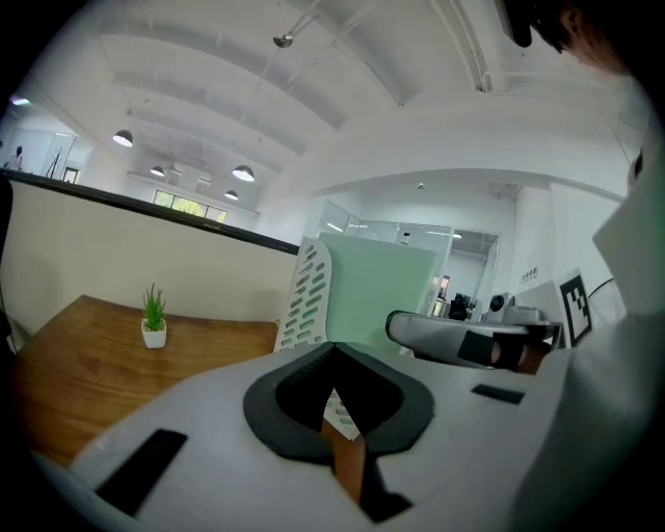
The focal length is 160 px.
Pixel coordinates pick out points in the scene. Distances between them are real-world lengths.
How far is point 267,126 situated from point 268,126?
0.036 metres

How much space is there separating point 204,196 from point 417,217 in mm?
6754

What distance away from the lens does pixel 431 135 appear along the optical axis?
127.5 centimetres

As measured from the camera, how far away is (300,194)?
3227mm

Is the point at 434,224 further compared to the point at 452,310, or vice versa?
the point at 452,310

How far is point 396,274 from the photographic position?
21.4 cm

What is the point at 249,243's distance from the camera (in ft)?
1.497

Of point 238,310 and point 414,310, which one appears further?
point 238,310

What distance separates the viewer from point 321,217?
349.8 cm

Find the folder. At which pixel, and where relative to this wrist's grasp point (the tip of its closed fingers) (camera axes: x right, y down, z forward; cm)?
(379, 291), offset (6.0, -1.5, 11.3)

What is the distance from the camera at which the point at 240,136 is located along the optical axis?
2996 mm

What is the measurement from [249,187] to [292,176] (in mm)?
2636

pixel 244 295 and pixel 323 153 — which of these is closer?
pixel 244 295

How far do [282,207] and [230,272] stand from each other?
4.355 metres

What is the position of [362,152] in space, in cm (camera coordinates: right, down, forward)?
(43.5, -170.9, 204.0)

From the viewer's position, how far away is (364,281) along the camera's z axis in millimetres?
241

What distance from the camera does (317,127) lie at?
8.917 feet

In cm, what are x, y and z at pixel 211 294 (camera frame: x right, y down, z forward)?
(-35.9, 8.6, 39.1)
